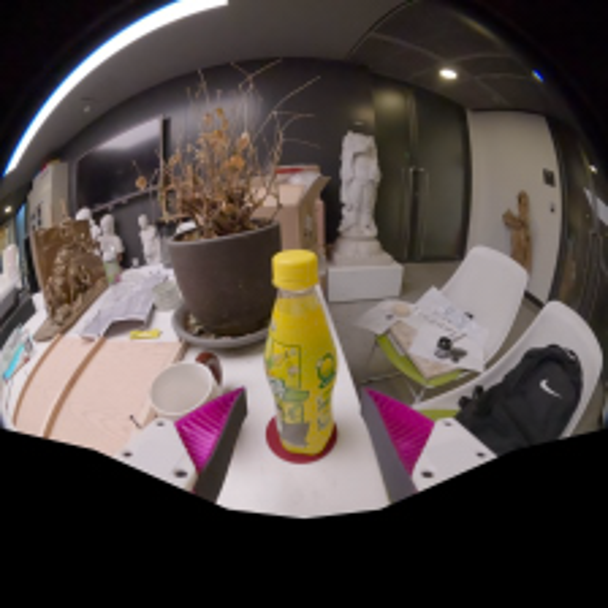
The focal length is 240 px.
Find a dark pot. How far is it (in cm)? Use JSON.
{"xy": [223, 280], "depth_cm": 37.4}
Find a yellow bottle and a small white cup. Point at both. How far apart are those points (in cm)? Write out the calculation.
Yellow bottle: pixel (299, 359), depth ≈ 16.9 cm
Small white cup: pixel (185, 386), depth ≈ 26.8 cm
Difference in the image plane ≈ 16.6 cm
Depth difference = 26.8 - 16.9 = 9.9 cm
Total distance = √(difference in the image plane² + depth difference²) = √(16.6² + 9.9²) = 19.3 cm
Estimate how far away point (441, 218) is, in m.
2.840
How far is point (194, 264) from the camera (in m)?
0.356
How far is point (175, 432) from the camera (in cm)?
8.6
